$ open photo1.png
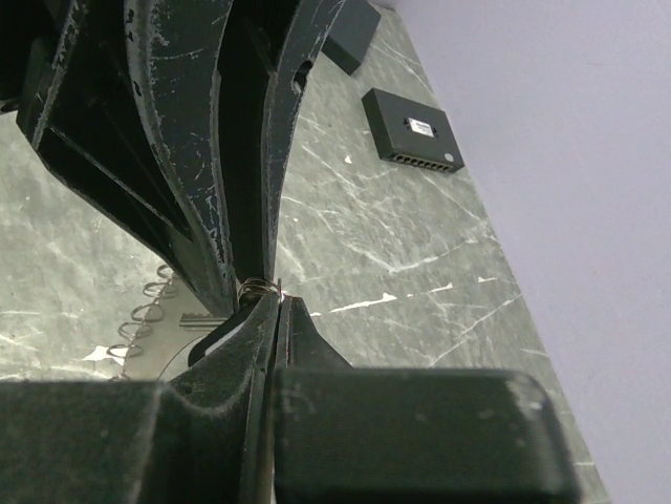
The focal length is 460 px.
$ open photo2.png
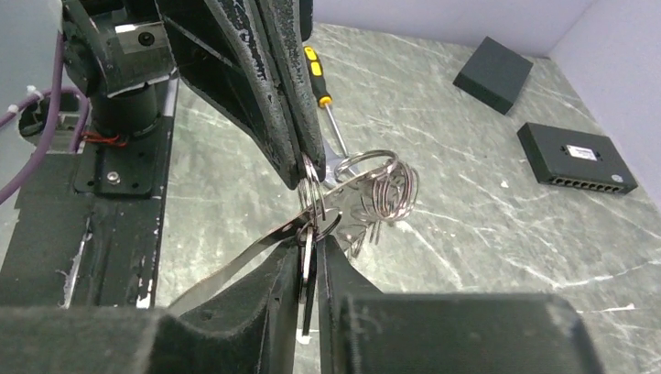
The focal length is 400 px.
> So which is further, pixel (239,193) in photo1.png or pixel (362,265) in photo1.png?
pixel (362,265) in photo1.png
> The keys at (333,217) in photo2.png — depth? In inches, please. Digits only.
5.3
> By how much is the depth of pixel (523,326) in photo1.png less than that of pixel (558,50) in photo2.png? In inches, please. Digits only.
5.7
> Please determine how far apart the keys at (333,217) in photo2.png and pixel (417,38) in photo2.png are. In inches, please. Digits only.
26.2
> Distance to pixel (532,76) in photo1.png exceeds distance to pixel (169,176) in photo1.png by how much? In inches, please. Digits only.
22.4
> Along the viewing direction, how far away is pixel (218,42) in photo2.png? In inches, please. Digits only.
5.2
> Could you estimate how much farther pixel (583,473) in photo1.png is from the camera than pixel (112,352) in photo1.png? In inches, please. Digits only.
11.9
